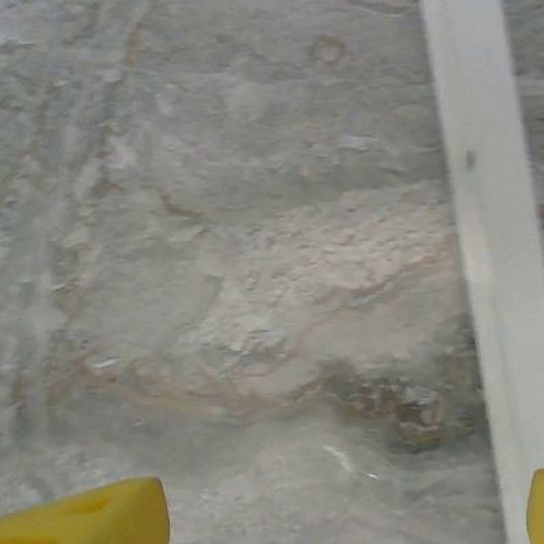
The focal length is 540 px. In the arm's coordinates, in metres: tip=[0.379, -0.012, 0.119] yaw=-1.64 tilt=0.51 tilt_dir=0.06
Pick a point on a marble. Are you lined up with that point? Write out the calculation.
Marble: pixel (182, 267)
Going straight down, the gripper lands at: (366, 410)
Offset right in the picture ≈ -0.068 m
Offset up in the picture ≈ 0.053 m
Picture right, in the arm's axes = (cos(yaw), sin(yaw)) = (cos(-1.64), sin(-1.64)) = (-0.069, -0.998)
Picture up, in the arm's axes = (-sin(yaw), cos(yaw)) = (0.998, -0.069)
Move = offset right * picture right + offset up * picture up = -0.068 * (-0.069, -0.998) + 0.053 * (0.998, -0.069) = (0.058, 0.064) m
Goal = tip + move = (0.379, -0.012) + (0.058, 0.064) = (0.437, 0.052) m
Length of the move = sqrt(0.058^2 + 0.064^2) = 0.086 m
Lined up (within 0.02 m)? 0.086 >= 0.02, so no
